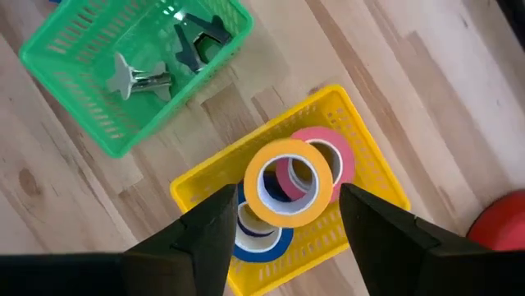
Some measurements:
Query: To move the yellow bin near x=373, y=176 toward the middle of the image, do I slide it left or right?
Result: left
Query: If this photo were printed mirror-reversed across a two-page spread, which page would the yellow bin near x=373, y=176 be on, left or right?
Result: left
